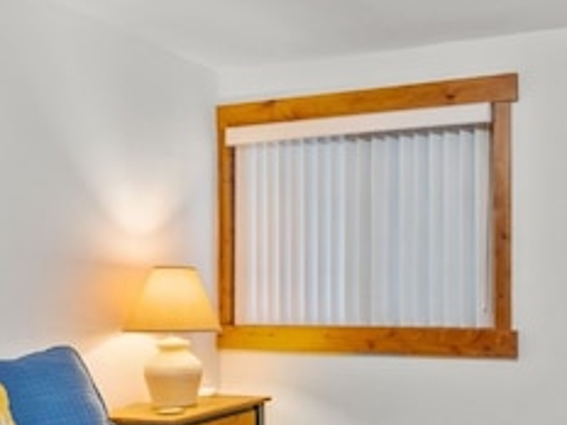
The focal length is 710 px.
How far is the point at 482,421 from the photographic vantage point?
10.5ft

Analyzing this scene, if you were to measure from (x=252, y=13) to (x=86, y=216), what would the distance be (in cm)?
113

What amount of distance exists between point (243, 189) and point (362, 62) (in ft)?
3.12

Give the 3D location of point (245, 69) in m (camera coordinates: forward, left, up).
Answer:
(4.17, 0.16, 0.75)

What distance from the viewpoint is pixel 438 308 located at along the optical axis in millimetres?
3397

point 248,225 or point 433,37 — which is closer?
point 433,37

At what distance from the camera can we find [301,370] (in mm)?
3778

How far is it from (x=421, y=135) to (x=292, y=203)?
80cm

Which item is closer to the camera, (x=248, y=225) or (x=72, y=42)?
(x=72, y=42)

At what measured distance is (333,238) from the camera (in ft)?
12.3

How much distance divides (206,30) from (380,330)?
1.62 metres

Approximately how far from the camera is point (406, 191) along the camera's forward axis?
11.6 feet

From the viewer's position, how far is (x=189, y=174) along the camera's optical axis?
13.1ft

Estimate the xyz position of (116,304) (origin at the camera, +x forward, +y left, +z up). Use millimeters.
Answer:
(3496, 725, -435)

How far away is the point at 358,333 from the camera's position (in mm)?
3590

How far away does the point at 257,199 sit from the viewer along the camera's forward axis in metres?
4.04

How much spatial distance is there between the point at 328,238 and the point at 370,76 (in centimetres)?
84

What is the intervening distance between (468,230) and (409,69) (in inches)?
33.6

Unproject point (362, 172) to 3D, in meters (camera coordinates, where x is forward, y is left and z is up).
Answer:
(3.68, -0.41, 0.20)

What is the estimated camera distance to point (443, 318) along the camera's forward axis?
3.38 meters

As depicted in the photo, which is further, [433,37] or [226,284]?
[226,284]
